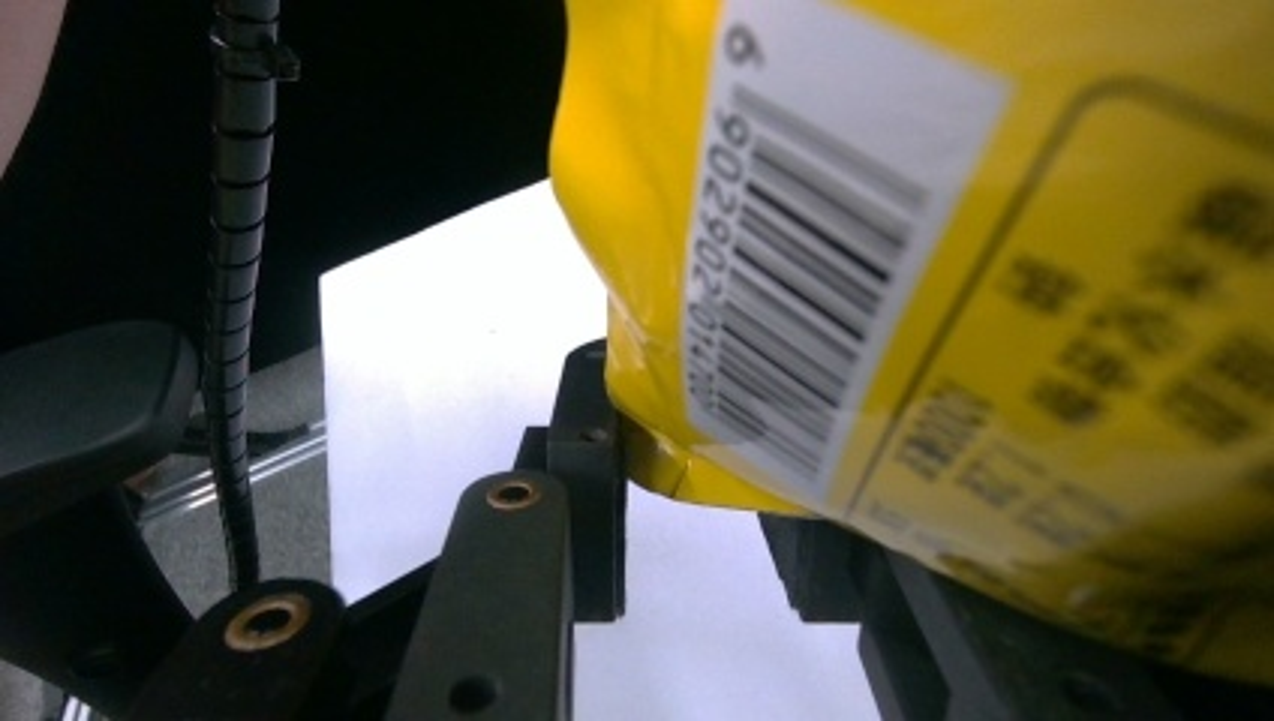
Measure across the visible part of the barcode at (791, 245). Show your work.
Physical size ≈ 3.0 cm
Edges: (725, 425), (832, 135)
Size in pixels = √((832 - 725)² + (425 - 135)²) = 309 px
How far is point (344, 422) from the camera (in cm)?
30.4
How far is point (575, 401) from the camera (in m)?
0.09
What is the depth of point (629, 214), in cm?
7.5
